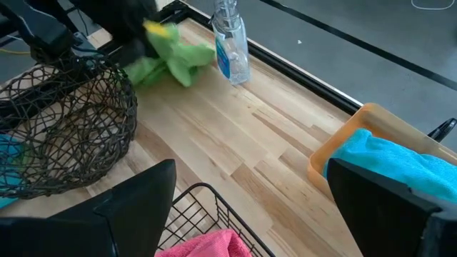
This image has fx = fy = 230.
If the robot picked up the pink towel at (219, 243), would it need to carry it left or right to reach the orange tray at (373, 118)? Right
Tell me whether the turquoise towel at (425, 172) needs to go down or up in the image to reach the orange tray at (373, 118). Up
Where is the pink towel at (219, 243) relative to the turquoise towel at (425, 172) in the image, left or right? Left
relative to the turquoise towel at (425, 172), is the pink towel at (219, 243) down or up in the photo Down
